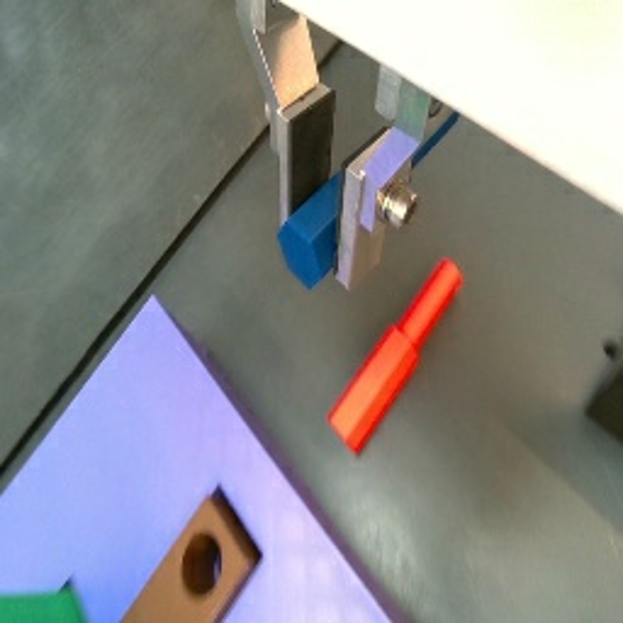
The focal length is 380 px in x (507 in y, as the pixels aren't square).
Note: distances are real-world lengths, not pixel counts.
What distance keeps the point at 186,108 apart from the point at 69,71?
8.2cm

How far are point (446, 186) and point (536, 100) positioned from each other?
0.215 metres

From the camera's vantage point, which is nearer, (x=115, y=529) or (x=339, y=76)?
(x=115, y=529)

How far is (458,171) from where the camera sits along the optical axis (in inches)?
10.39

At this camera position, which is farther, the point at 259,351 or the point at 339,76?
the point at 339,76

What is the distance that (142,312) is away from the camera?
22.7 centimetres

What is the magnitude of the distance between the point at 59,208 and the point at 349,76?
245mm

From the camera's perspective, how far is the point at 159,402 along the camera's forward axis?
20.2 centimetres

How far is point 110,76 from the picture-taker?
0.926ft

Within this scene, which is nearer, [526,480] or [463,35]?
[463,35]

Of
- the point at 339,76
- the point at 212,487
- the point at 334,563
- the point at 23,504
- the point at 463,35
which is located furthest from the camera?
the point at 339,76

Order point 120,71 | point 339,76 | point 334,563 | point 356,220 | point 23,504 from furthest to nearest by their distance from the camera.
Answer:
point 339,76, point 120,71, point 23,504, point 334,563, point 356,220

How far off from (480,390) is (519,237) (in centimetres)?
8.0

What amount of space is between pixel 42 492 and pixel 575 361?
0.292m

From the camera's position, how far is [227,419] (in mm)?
188

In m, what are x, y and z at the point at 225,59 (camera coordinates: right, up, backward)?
(-0.064, 0.155, -0.308)

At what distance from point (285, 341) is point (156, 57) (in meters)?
0.195

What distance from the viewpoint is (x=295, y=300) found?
0.869 ft

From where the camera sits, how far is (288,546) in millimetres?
160

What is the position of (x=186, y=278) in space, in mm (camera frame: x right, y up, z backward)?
(-93, 21, -301)

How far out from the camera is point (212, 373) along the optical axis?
0.700 feet

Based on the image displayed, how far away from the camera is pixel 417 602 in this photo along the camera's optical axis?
185mm

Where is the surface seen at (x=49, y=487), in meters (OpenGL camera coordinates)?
(-0.137, -0.071, -0.204)
